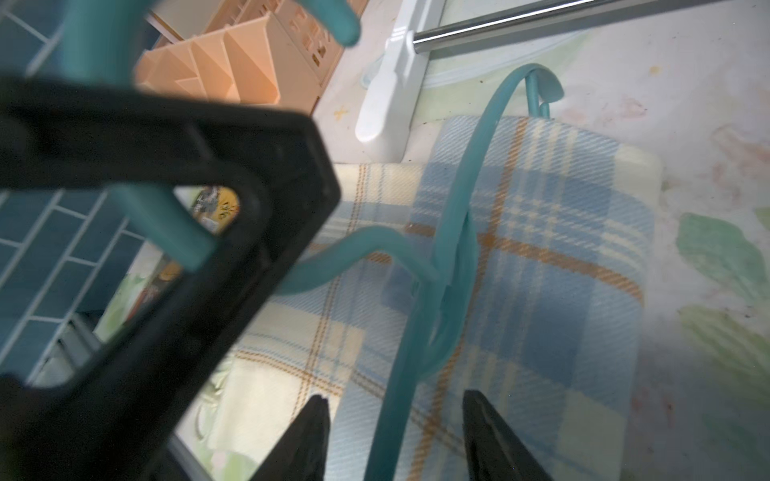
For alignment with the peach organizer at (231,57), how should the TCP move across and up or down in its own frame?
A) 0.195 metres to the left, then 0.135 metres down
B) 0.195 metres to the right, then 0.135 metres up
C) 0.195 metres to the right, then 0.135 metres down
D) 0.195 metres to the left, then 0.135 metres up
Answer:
D
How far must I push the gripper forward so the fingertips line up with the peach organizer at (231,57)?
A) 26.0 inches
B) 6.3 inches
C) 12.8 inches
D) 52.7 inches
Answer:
C
